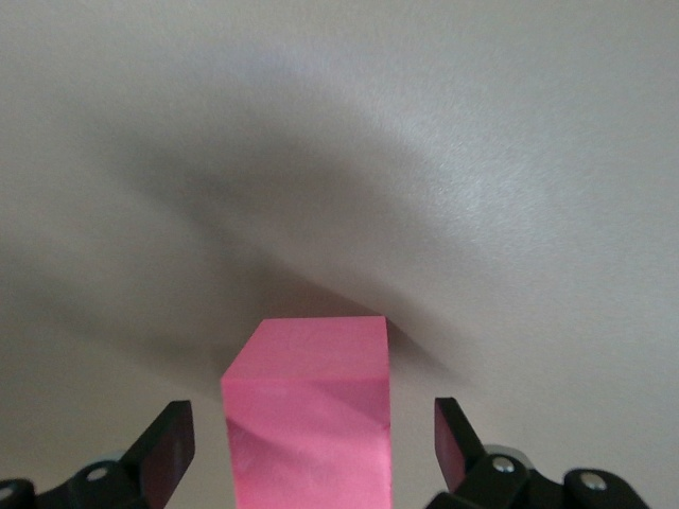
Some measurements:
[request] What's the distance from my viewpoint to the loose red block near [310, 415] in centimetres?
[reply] 13.9
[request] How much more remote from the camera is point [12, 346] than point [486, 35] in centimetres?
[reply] 4.5
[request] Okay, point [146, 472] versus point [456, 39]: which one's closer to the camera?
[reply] point [146, 472]
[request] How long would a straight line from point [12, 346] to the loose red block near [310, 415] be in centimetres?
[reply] 17.3
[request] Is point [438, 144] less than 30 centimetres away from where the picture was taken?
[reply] yep
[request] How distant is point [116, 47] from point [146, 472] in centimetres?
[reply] 16.6
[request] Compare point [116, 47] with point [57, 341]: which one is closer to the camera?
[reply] point [116, 47]
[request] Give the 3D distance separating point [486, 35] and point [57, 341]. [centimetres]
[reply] 24.6
